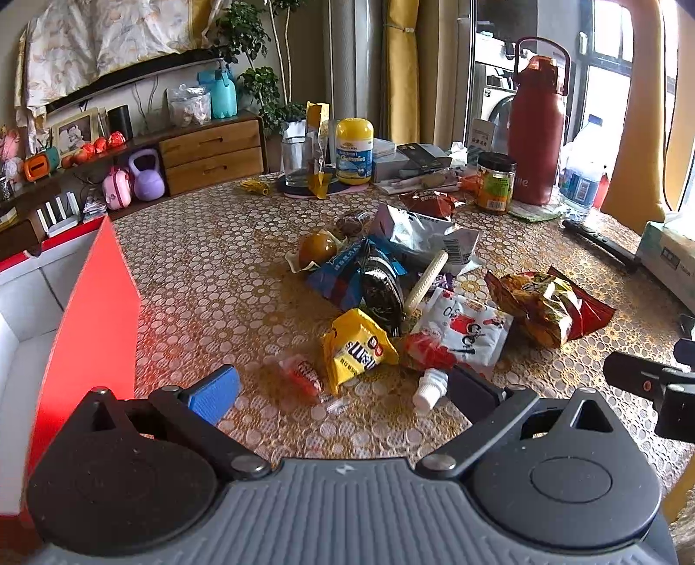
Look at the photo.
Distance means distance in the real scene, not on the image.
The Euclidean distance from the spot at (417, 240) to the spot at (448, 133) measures 54 inches.
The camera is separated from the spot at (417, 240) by 13 inches.
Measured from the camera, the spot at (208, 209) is 18 inches away.
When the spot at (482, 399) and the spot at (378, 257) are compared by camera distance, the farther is the spot at (378, 257).
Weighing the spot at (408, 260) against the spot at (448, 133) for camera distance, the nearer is the spot at (408, 260).
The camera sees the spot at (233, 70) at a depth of 52 inches.
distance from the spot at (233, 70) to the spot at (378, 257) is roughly 64 inches
